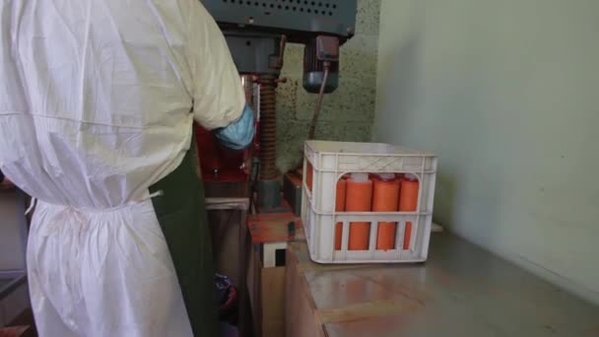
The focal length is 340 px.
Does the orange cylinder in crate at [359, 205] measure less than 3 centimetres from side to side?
no
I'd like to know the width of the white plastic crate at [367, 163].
33.6 centimetres
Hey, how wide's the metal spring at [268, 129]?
6.3 centimetres
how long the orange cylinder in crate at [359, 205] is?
21.0 centimetres
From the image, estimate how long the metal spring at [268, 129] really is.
41.1 centimetres
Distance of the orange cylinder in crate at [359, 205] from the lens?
94.8 centimetres
